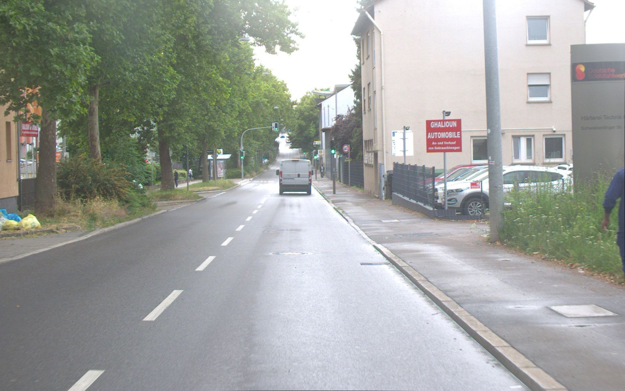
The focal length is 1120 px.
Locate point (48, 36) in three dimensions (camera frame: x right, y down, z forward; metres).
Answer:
(-5.94, -3.50, 25.26)

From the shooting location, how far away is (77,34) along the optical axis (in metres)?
25.4

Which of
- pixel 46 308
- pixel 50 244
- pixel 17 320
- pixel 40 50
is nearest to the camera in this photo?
pixel 17 320

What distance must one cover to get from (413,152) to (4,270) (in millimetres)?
32265

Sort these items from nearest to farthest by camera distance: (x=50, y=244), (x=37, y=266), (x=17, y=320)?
(x=17, y=320)
(x=37, y=266)
(x=50, y=244)

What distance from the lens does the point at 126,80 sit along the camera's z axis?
39.8m

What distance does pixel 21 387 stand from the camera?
8.01m

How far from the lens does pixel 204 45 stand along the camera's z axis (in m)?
54.1

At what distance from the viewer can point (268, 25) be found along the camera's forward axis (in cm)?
6004

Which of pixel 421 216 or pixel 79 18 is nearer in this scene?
pixel 79 18

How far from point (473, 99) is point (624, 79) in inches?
1323

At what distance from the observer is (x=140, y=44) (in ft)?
119

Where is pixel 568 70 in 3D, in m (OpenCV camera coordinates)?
(12.80, -5.97, 55.36)

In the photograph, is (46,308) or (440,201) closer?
(46,308)

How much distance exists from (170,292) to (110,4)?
13.2 m

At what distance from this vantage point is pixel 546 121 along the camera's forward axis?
182 ft

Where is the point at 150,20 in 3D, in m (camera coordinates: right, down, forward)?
(-4.52, -4.80, 31.57)

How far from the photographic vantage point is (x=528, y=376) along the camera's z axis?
321 inches

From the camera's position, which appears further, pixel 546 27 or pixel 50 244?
pixel 546 27

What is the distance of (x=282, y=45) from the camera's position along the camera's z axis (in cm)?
6128

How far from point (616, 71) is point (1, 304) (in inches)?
535

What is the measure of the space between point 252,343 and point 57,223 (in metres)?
19.4

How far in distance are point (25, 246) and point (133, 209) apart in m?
12.5
